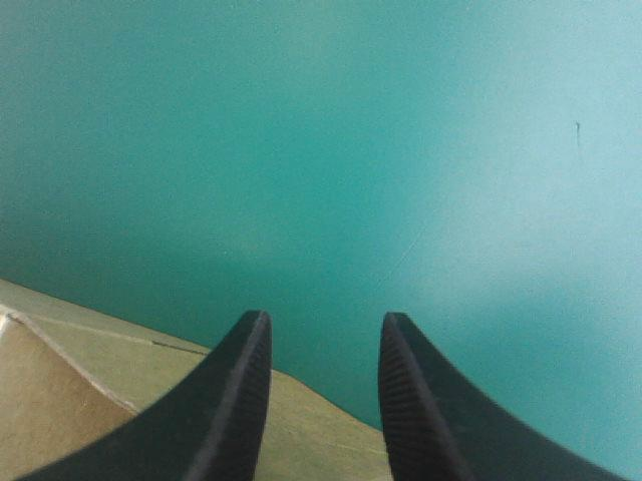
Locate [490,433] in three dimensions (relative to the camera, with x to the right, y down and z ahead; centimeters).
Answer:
(2.4, 3.1, 7.2)

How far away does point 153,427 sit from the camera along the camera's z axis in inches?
2.81

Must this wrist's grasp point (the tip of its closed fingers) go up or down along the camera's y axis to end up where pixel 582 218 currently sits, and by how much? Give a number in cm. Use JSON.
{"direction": "up", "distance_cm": 3.1}

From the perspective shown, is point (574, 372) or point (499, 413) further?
point (574, 372)

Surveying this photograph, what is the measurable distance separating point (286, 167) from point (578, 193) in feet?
0.543

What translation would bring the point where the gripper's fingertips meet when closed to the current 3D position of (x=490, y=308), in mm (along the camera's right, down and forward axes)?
(85, 14, 132)

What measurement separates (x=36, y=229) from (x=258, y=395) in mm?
381

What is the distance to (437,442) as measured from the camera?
7.1cm

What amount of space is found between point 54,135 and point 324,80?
248 millimetres

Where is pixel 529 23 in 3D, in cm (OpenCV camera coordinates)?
(11.0, -10.2, 26.3)

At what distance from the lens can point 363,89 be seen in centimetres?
30.0

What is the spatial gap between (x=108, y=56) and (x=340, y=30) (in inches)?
7.99

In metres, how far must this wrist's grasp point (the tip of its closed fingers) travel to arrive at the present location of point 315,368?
0.177

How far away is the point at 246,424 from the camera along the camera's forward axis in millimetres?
91

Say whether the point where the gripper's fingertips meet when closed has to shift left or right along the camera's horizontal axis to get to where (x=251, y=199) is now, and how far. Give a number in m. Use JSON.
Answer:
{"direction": "left", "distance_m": 0.046}

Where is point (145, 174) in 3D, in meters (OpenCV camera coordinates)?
(-0.128, -0.031, 0.367)

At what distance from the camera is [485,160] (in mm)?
264

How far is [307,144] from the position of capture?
312mm

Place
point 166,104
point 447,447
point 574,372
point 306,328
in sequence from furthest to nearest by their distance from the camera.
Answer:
point 166,104
point 306,328
point 574,372
point 447,447

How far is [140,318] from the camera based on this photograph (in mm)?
352

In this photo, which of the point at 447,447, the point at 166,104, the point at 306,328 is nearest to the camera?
the point at 447,447

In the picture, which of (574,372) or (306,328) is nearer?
(574,372)

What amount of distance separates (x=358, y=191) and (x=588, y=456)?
0.172 metres

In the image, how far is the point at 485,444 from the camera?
68 millimetres

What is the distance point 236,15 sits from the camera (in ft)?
1.145

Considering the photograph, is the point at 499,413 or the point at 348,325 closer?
the point at 499,413

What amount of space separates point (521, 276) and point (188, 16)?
0.951 feet
